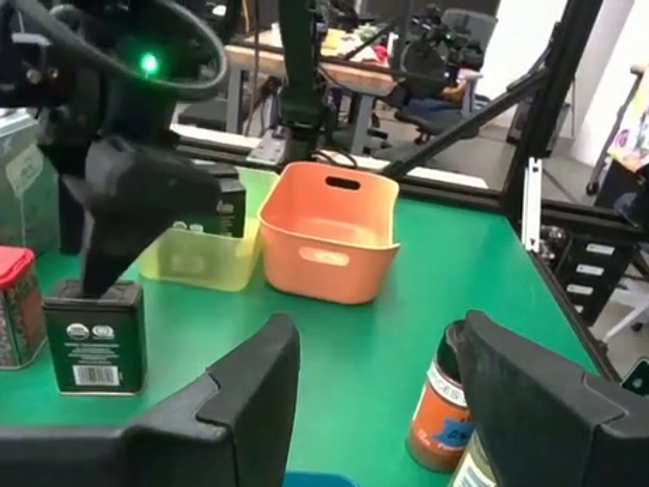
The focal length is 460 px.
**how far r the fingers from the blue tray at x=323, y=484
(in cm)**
16.2

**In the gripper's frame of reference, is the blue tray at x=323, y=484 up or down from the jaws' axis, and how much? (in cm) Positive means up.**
-13.7

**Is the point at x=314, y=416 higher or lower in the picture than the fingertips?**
lower

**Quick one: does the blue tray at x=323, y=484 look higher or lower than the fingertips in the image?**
lower

